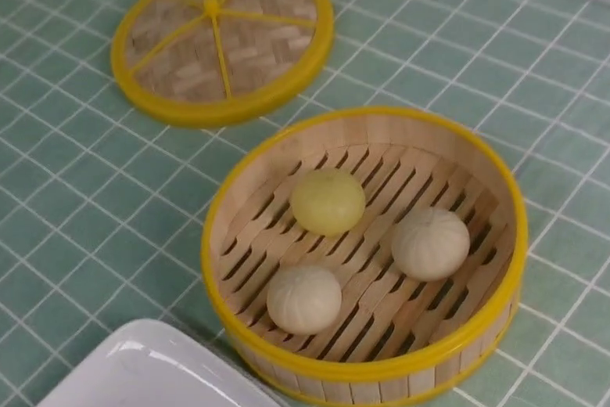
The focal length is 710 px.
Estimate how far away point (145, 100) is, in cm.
69.7
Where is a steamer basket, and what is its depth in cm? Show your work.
Position in the image: (413, 335)
Opposite edges: (201, 259), (525, 259)
Span in pixels = 525 - 201 = 324 px
Real span ≈ 22.1 cm
Distance = focal length · real span / span in pixels = 710 · 22.1 / 324 = 48.4 cm
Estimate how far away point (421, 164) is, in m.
0.57
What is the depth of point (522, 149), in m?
0.60
